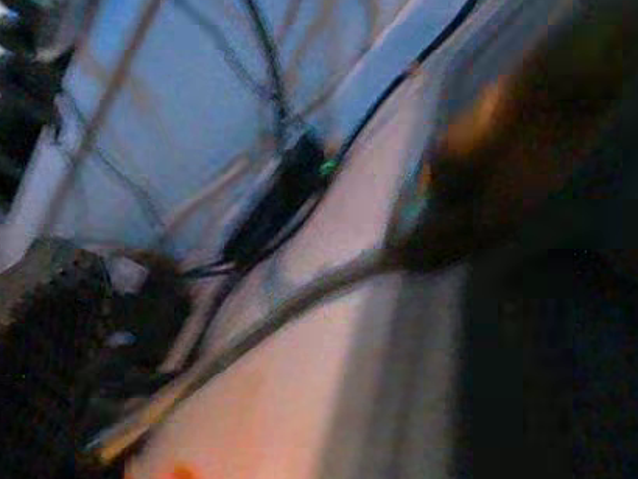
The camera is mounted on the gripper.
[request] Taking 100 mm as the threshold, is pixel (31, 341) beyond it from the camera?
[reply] No.
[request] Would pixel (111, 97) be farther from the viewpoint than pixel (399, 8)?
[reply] Yes.
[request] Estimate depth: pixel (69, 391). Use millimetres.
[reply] 79 mm.
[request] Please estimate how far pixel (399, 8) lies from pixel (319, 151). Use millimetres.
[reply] 129 mm.
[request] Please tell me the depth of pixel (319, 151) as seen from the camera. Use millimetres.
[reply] 517 mm.
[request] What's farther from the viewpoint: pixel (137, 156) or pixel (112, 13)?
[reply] Pixel (137, 156).
